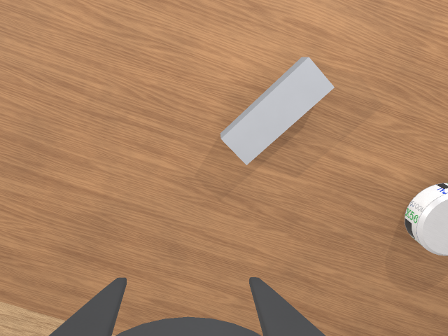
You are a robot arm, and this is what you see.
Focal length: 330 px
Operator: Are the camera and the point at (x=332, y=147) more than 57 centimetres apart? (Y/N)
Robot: N
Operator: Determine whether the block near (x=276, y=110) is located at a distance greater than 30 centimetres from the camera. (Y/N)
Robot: Y
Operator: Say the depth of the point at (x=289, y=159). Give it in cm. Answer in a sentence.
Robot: I'd say 41.3 centimetres.
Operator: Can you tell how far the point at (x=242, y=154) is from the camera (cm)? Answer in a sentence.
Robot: Its depth is about 37.8 centimetres.
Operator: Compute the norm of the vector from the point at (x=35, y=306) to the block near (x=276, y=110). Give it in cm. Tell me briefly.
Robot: About 43.9 centimetres.
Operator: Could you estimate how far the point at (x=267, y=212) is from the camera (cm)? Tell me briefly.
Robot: 43.4 centimetres, roughly.
